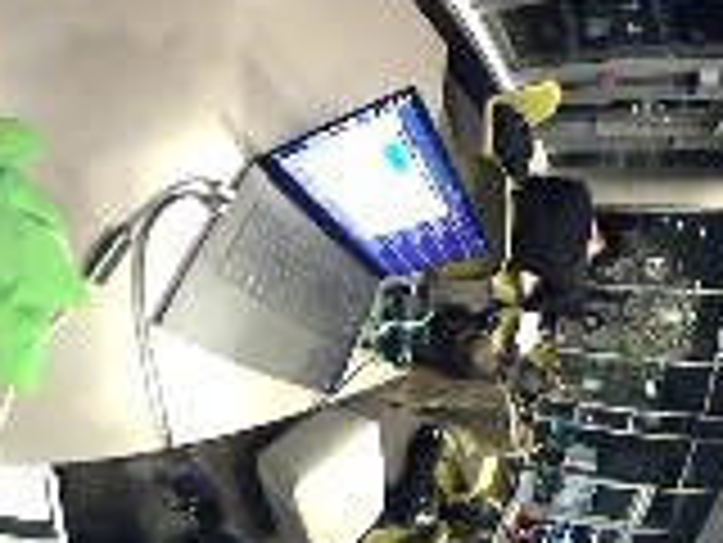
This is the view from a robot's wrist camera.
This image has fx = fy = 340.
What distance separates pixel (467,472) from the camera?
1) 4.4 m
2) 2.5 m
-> 2
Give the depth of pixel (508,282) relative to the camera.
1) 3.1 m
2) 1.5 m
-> 1
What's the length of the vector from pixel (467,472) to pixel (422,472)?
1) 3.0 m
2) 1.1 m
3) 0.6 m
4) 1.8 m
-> 3
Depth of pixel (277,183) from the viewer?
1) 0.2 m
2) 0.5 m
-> 2
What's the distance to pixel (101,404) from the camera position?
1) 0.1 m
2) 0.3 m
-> 2
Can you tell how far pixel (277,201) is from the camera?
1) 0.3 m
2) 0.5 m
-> 2
